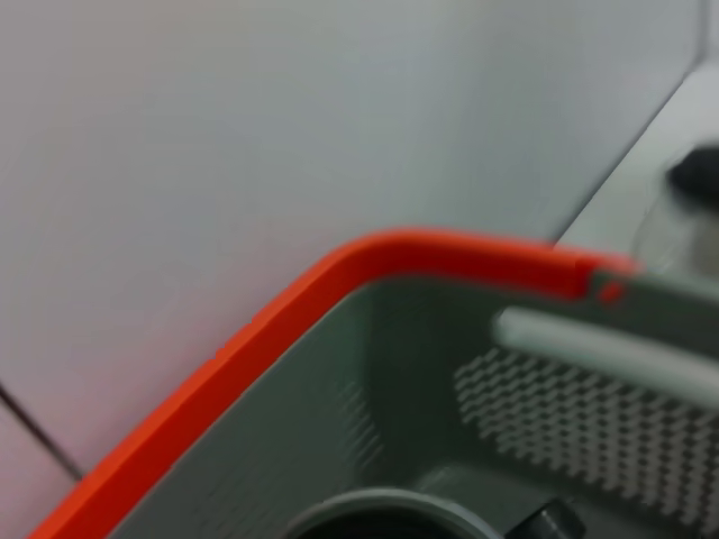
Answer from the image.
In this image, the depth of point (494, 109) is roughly 470 mm.
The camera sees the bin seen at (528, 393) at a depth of 364 mm.
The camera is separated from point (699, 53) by 753 mm.
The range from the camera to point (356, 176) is 377 mm.
